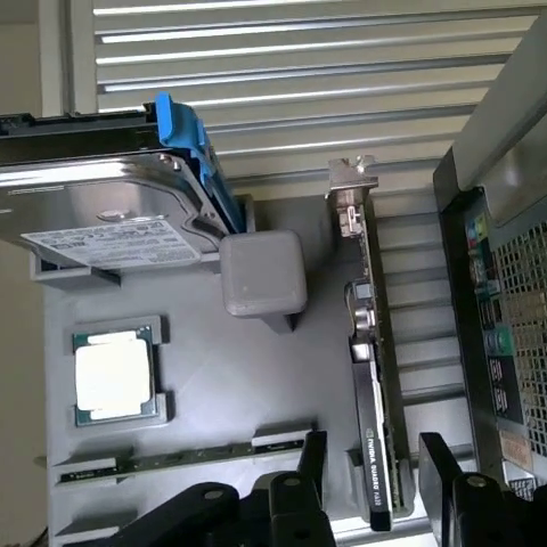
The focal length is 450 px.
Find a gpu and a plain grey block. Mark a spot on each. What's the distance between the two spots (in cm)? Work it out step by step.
Gpu: at (372, 343), depth: about 21.4 cm
Plain grey block: at (263, 274), depth: about 15.3 cm
Difference in the image plane: about 5.2 cm
Depth difference = 21.4 - 15.3 = 6.1 cm
Straight-line distance = sqrt(difference in the image plane^2 + depth difference^2) = sqrt(5.2^2 + 6.1^2) = 8.0 cm
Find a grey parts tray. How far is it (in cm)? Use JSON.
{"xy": [193, 343], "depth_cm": 28.3}
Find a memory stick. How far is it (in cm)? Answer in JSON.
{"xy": [171, 458], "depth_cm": 26.1}
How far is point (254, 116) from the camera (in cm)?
32.1
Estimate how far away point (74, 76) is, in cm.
31.7
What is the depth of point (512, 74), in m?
0.19
